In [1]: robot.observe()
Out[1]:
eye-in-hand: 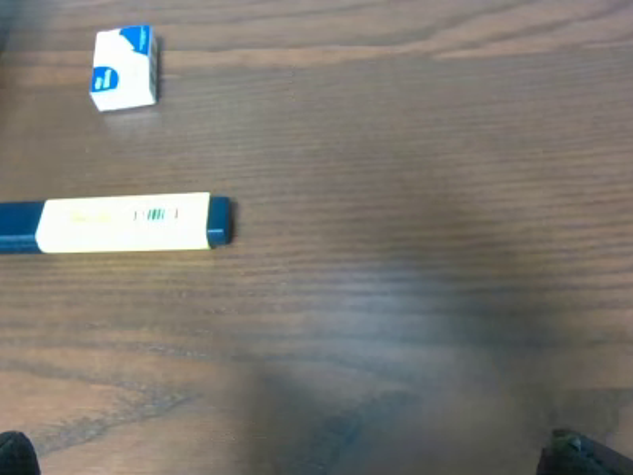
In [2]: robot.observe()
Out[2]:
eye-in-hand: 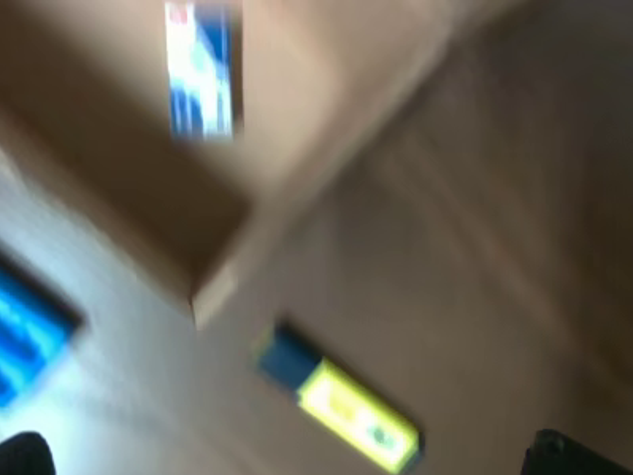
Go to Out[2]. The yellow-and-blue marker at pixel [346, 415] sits twenty-one centimetres from the gripper's fingertips.
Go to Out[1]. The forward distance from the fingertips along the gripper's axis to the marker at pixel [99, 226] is fourteen centimetres.
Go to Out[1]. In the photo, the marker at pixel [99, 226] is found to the left of the gripper.
